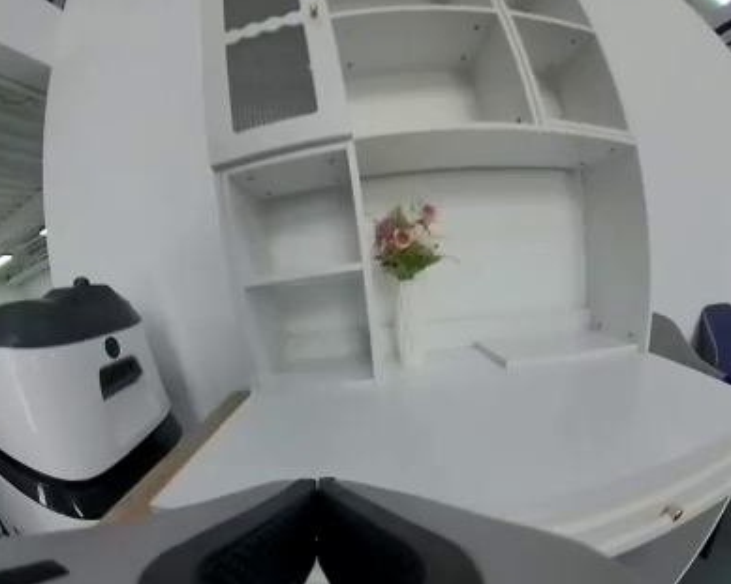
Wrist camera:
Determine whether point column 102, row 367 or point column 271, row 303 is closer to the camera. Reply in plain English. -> Going with point column 102, row 367.
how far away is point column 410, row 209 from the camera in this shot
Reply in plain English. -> 61.1 centimeters from the camera.
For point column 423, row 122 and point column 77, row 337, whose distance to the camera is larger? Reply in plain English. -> Point column 423, row 122, it's more distant.
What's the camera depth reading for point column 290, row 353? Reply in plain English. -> Estimated at 81.7 centimeters.
